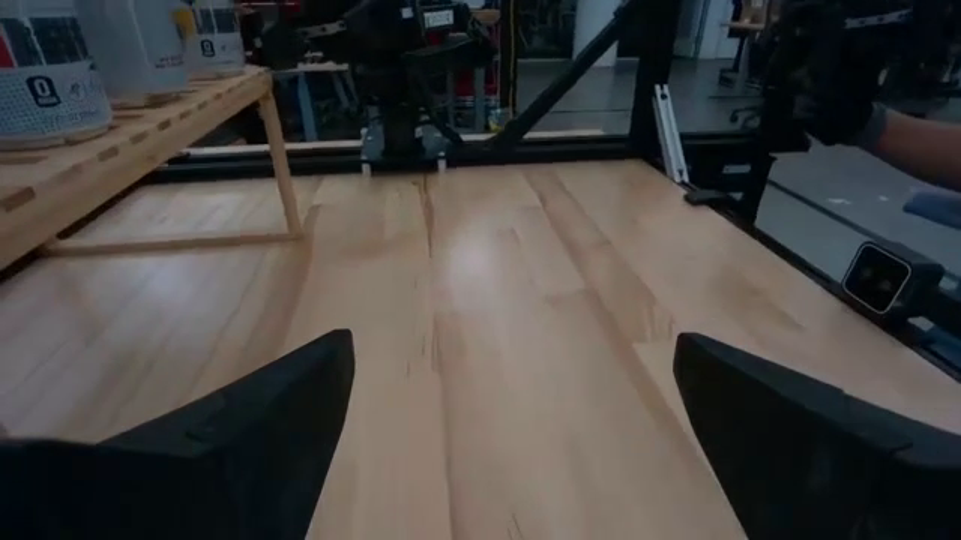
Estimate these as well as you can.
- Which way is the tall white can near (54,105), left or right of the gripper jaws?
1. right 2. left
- 2
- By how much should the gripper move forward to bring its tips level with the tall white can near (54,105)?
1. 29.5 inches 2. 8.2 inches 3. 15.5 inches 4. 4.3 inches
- 4
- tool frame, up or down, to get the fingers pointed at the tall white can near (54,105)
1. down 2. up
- 2
